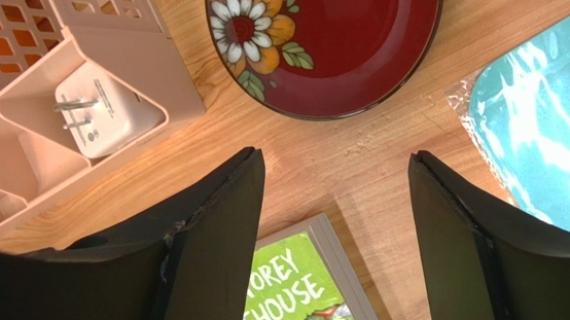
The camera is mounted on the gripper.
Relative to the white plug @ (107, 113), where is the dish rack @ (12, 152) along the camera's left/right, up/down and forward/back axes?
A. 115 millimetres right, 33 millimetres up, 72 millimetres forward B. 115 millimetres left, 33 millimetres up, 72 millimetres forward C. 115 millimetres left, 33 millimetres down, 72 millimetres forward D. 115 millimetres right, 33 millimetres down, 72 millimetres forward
C
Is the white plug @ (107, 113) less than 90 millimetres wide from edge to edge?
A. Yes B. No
A
